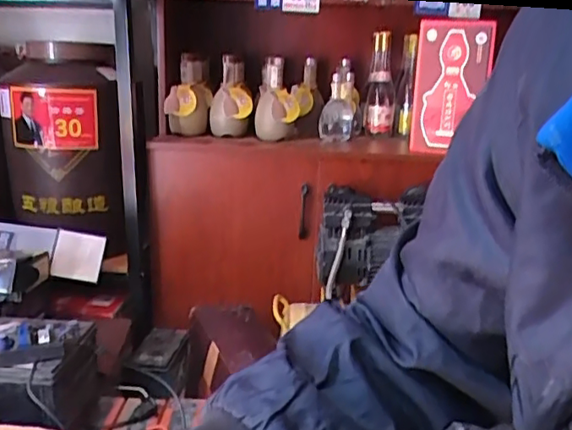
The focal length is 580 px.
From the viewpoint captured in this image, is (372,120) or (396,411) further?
(372,120)

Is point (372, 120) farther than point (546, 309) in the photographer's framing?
Yes

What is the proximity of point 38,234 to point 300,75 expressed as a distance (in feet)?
2.465

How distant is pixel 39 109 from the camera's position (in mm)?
1179

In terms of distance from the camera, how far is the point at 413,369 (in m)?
0.351

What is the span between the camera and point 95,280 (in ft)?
4.389

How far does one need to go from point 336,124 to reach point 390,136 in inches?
6.40

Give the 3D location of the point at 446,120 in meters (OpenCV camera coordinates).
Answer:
(0.350, -0.205, 1.270)

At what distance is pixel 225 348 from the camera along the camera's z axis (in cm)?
111.2

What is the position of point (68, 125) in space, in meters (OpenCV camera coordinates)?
(-0.451, -0.185, 1.213)

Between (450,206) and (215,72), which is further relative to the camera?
(215,72)

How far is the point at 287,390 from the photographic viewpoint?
32.9 centimetres

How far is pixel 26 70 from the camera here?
3.737 feet

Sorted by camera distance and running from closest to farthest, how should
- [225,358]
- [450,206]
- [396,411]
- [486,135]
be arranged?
1. [486,135]
2. [450,206]
3. [396,411]
4. [225,358]

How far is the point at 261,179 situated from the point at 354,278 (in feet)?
0.993

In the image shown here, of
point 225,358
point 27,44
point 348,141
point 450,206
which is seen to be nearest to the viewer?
point 450,206

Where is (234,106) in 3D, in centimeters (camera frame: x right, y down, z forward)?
(-12.4, -26.2, 140.7)

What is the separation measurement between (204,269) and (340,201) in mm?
459

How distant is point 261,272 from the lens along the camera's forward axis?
1.373 m

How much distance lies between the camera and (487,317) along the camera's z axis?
31.6cm

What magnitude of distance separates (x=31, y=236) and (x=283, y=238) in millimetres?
554

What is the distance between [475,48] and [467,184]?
1.009m

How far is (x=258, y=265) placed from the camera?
1.360m
